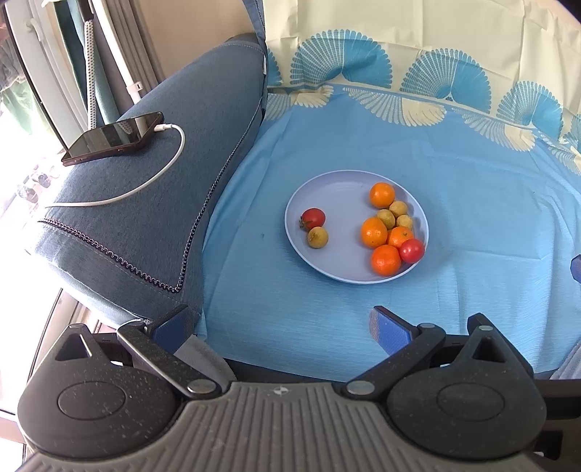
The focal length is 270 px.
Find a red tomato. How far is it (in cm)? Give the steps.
Pixel: (313, 218)
Edges: (299, 223), (324, 214)
Size in pixels = √((324 - 299)² + (223 - 214)²) = 27 px
True size ≈ 3.6 cm
Depth = focal length × true size / size in pixels = 270 × 3.6 / 27 = 36.0 cm
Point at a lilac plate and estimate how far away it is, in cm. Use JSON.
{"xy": [340, 192], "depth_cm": 39.6}
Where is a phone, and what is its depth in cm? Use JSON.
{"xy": [126, 136], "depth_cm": 27.3}
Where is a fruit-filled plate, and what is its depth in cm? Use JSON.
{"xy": [354, 225], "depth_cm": 36.3}
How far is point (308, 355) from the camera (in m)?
0.278
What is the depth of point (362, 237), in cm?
33.3
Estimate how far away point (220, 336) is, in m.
0.299
